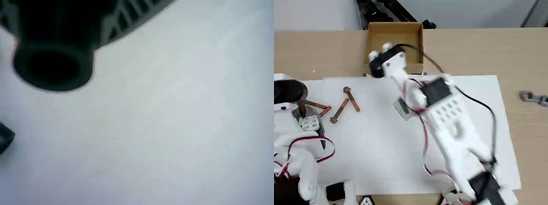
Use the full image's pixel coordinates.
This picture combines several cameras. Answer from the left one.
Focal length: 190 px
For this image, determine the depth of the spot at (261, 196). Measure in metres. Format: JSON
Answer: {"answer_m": 0.281}
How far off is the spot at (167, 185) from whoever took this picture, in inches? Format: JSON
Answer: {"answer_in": 10.8}
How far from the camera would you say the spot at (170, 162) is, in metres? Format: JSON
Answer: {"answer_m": 0.273}
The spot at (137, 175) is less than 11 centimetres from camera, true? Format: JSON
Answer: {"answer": false}
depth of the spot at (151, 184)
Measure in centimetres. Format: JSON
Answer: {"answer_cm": 27.3}
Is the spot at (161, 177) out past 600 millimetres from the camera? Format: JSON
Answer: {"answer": false}
